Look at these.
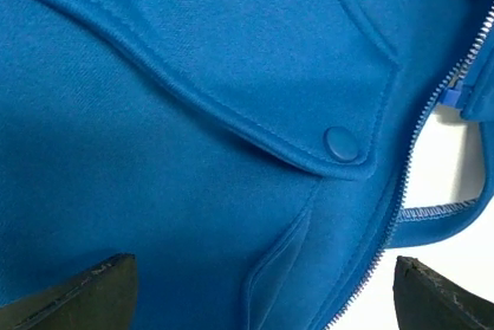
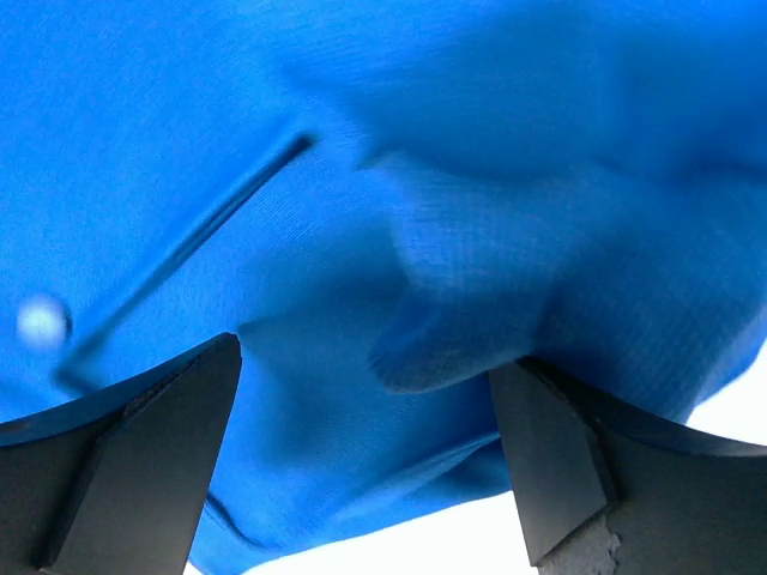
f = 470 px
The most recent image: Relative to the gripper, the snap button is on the left.
